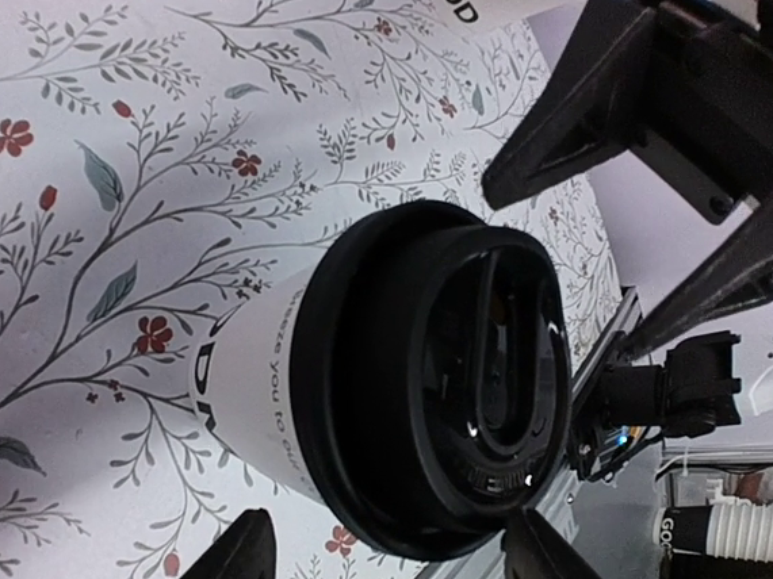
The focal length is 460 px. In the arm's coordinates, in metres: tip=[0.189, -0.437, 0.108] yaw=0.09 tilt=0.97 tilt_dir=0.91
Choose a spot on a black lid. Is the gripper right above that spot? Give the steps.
Black lid: pixel (424, 430)
Going straight down, the gripper lands at: (390, 532)
Offset right in the image ≈ -0.010 m (measured parallel to the ground, though from here the point appears right of the landing spot)
Offset up in the image ≈ 0.025 m
Image right, in the arm's axes = (cos(yaw), sin(yaw)) = (cos(0.09), sin(0.09)) = (0.996, 0.090)
Image up, in the arm's axes = (-sin(yaw), cos(yaw)) = (-0.090, 0.996)
Move = offset right × image right + offset up × image up = -0.010 × (0.996, 0.090) + 0.025 × (-0.090, 0.996) = (-0.012, 0.024) m
Goal = tip + move = (0.189, -0.437) + (-0.012, 0.024) = (0.177, -0.413) m
Distance to move = √((-0.012)² + 0.024²) = 0.027 m
Lined up (within 0.02 m)? 0.027 ≥ 0.02, so no
